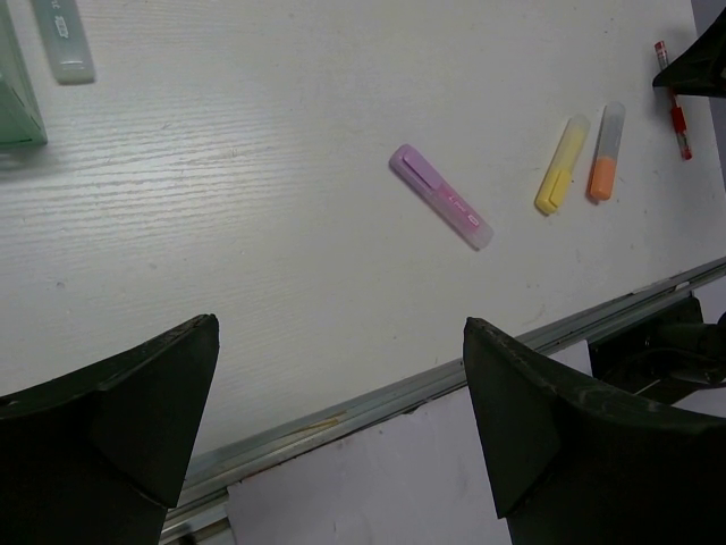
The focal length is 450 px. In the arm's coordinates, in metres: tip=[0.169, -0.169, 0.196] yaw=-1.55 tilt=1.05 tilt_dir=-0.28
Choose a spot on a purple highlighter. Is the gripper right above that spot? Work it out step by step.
Purple highlighter: pixel (410, 164)
Where the gripper would land: (227, 321)
Gap right in the image: about 0.138 m
Gap up in the image: about 0.128 m
Image right, in the arm's axes = (cos(yaw), sin(yaw)) = (cos(-1.55), sin(-1.55)) = (0.021, -1.000)
Image up, in the arm's axes = (-sin(yaw), cos(yaw)) = (1.000, 0.021)
Move = gap right * image right + gap up * image up = 0.138 * (0.021, -1.000) + 0.128 * (1.000, 0.021) = (0.131, -0.135) m
New position = tip + move = (0.169, -0.169) + (0.131, -0.135) = (0.300, -0.304) m
Length of the move = sqrt(0.131^2 + (-0.135)^2) = 0.188 m
Lined up (within 0.02 m)? 0.188 >= 0.02, so no
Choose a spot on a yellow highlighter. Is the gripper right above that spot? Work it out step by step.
Yellow highlighter: pixel (558, 176)
Where the gripper would land: (227, 321)
Gap right in the image: about 0.314 m
Gap up in the image: about 0.145 m
Image right, in the arm's axes = (cos(yaw), sin(yaw)) = (cos(-1.55), sin(-1.55)) = (0.021, -1.000)
Image up, in the arm's axes = (-sin(yaw), cos(yaw)) = (1.000, 0.021)
Move = gap right * image right + gap up * image up = 0.314 * (0.021, -1.000) + 0.145 * (1.000, 0.021) = (0.152, -0.311) m
New position = tip + move = (0.169, -0.169) + (0.152, -0.311) = (0.321, -0.480) m
Length of the move = sqrt(0.152^2 + (-0.311)^2) = 0.346 m
Lined up (within 0.02 m)? 0.346 >= 0.02, so no
